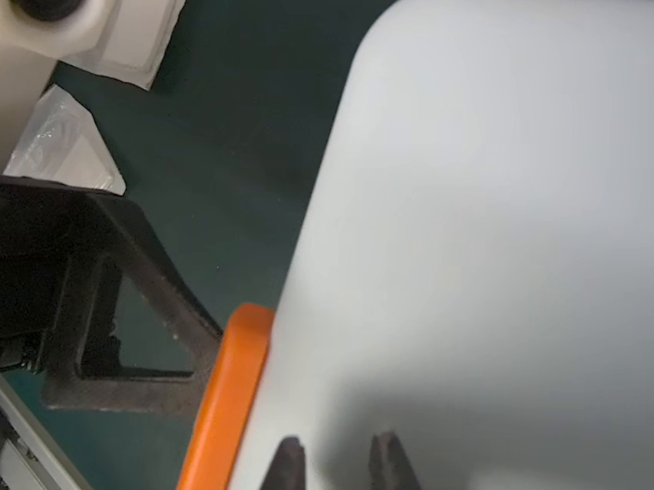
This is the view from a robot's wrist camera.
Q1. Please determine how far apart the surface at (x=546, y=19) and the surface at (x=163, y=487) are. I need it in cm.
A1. 30.1 cm.

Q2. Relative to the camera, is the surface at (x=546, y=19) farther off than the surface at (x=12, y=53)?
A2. No.

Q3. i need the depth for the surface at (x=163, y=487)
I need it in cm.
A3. 30.8 cm.

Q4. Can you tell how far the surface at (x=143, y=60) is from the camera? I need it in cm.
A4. 33.4 cm.

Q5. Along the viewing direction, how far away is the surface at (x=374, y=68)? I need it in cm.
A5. 10.5 cm.

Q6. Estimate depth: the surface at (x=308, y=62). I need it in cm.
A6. 28.4 cm.

